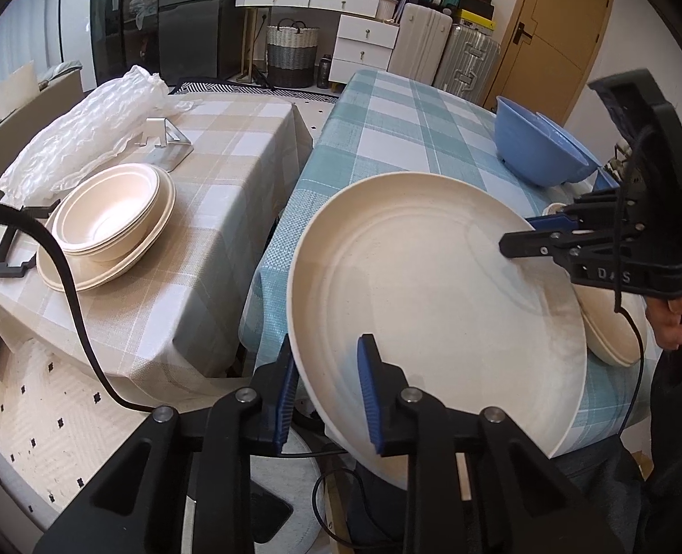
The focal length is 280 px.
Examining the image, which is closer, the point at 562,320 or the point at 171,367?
the point at 562,320

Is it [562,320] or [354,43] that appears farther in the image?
[354,43]

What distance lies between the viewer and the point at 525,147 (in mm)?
317

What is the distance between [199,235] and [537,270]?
0.38 meters

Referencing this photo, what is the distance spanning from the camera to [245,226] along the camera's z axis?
42.0cm

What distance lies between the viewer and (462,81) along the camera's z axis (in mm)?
1583

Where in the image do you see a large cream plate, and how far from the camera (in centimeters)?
(427, 294), 18.4 centimeters

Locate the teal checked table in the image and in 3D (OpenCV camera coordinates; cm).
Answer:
(382, 136), at (5.8, -19.0, 33.9)

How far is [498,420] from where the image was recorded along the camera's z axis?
0.07m

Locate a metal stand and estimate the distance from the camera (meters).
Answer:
(166, 145), 0.353 meters

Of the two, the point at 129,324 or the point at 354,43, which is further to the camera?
the point at 354,43

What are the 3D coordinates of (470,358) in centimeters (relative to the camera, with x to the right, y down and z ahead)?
(8.6, 5.4, 16.2)

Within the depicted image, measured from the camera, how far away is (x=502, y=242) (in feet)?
0.70

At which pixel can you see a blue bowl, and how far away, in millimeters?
[531, 136], 295 millimeters

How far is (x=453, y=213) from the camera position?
227 millimetres

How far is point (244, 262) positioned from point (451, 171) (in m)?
0.34

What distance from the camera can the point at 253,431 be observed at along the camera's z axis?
0.07 m

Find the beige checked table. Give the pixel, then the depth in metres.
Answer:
(229, 177), 0.388 metres

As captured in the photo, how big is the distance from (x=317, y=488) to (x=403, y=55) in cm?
232.8

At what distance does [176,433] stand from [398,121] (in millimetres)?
468

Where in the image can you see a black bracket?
[9,271]

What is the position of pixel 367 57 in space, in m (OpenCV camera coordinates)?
(0.215, -1.636, 1.577)

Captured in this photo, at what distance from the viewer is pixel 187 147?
411 mm
